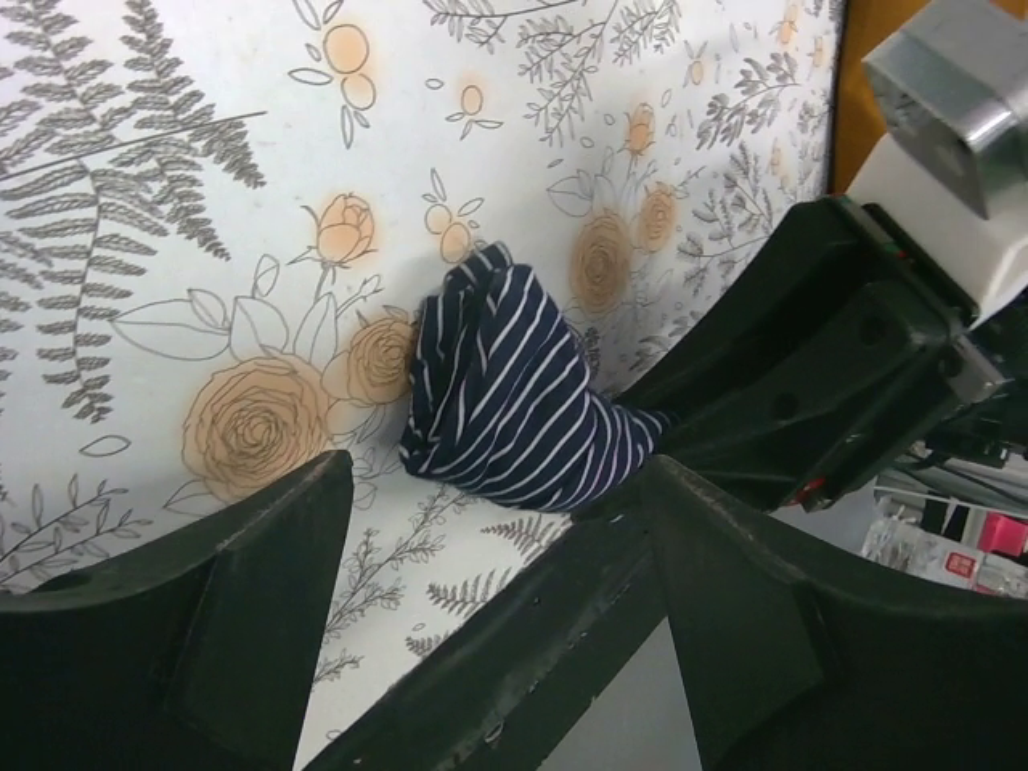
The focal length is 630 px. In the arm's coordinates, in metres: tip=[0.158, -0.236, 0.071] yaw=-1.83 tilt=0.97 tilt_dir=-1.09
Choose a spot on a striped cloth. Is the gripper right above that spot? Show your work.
Striped cloth: at (508, 426)
Spot straight below the gripper: (359, 416)
Error right in the image ≈ 0.023 m
Error up in the image ≈ 0.001 m
Image right, in the arm's axes = (cos(yaw), sin(yaw)) = (cos(-1.83), sin(-1.83)) = (-0.256, -0.967)
Image up, in the arm's axes = (-sin(yaw), cos(yaw)) = (0.967, -0.256)
Move = error right × image right + error up × image up = 0.023 × (-0.256, -0.967) + 0.001 × (0.967, -0.256) = (-0.005, -0.022) m
Goal = tip + move = (0.158, -0.236) + (-0.005, -0.022) = (0.153, -0.258) m
Distance to move = √((-0.005)² + (-0.022)²) = 0.023 m
Lined up (within 0.02 m)? 0.023 ≥ 0.02, so no
